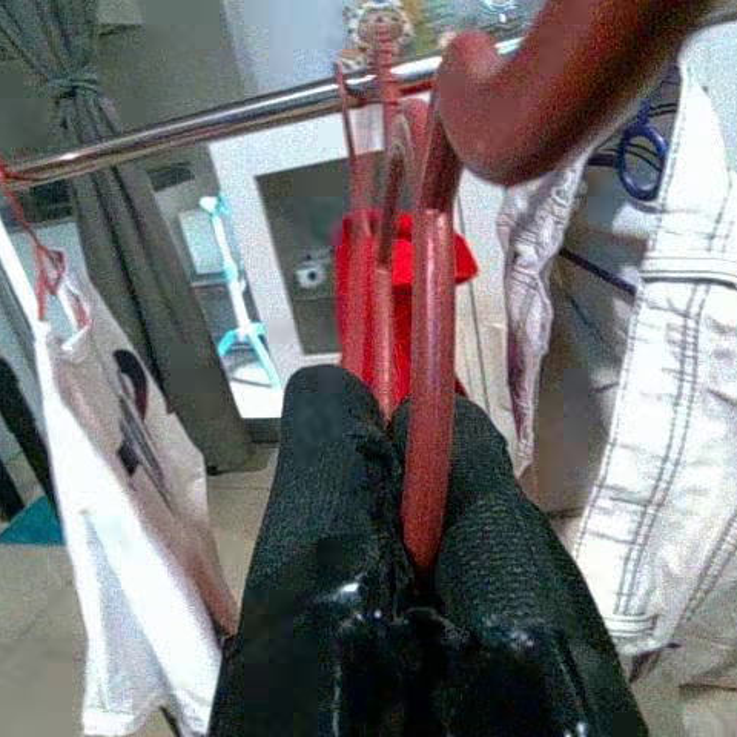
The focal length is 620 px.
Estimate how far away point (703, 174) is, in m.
0.28
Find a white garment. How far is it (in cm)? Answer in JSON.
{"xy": [125, 461], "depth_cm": 46.1}
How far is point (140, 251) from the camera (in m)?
1.32
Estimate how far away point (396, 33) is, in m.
1.07
